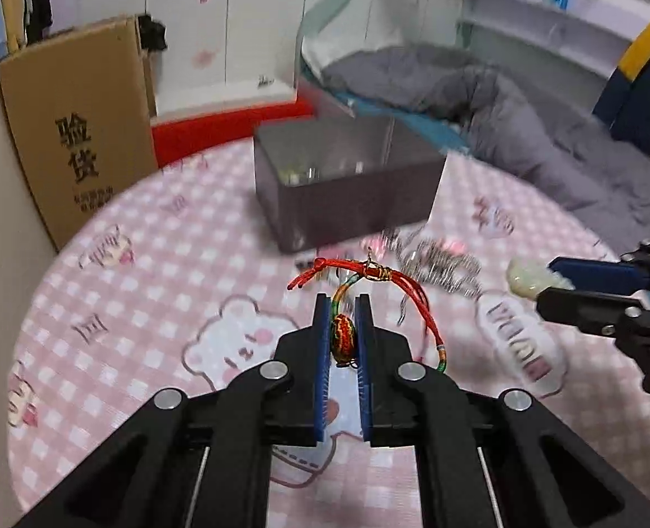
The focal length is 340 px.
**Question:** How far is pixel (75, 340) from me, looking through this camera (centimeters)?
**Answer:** about 18.9 centimeters

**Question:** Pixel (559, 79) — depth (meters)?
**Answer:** about 1.329 meters

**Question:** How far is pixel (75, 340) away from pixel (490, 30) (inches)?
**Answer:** about 94.4 inches

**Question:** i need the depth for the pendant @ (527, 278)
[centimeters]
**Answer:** about 15.1 centimeters

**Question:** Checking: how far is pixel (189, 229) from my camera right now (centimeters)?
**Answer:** about 27.7 centimeters

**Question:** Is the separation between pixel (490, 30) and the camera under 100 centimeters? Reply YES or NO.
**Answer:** NO

